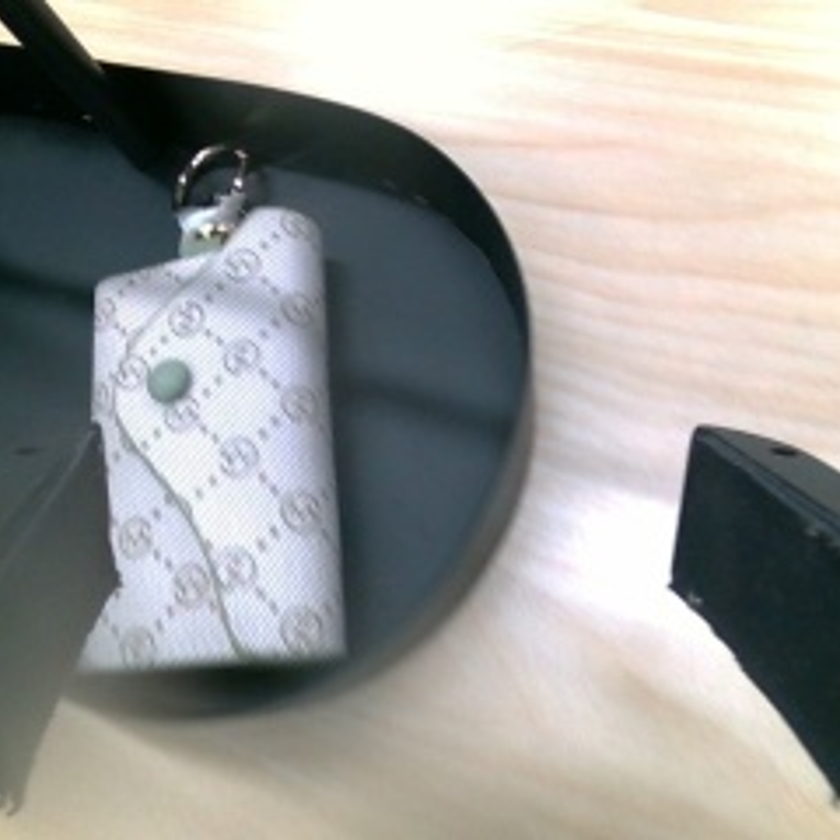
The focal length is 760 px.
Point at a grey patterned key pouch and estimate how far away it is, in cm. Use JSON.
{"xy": [208, 323], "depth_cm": 17.6}
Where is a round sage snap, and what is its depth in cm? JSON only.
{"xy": [169, 383], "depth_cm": 17.2}
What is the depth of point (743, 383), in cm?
16.6
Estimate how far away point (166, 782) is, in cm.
17.2
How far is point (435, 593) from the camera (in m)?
0.15
